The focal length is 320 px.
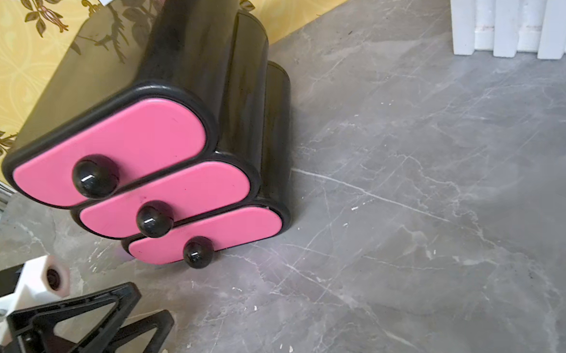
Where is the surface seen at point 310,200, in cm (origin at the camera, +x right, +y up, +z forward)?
(2.8, -2.5, 33.7)

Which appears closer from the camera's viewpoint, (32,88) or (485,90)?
(485,90)

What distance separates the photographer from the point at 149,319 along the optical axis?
0.269 metres

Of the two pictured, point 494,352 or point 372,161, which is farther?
point 372,161

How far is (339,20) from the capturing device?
50.0 centimetres

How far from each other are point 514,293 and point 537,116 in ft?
0.483

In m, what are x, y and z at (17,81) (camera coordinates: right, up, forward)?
(-0.466, 0.153, 0.577)

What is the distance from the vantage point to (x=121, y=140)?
0.224 meters

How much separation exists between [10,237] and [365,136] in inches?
26.97

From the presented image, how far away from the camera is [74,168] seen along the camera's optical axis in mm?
223

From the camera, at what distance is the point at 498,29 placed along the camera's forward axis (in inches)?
12.55

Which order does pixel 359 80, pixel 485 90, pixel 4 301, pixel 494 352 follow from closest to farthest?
pixel 494 352, pixel 4 301, pixel 485 90, pixel 359 80

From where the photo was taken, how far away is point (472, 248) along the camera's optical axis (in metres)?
0.245

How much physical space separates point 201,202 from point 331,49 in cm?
29.4

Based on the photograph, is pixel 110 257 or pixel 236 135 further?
pixel 110 257

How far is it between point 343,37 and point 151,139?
1.098ft

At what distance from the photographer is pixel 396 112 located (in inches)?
13.94

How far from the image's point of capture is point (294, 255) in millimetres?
307

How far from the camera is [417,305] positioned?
23.8 centimetres

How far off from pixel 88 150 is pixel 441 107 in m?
0.312

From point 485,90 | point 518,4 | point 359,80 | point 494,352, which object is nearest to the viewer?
point 494,352

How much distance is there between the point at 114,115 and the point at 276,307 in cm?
19.4

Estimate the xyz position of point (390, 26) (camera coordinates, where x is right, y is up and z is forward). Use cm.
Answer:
(13.3, 17.2, 44.0)
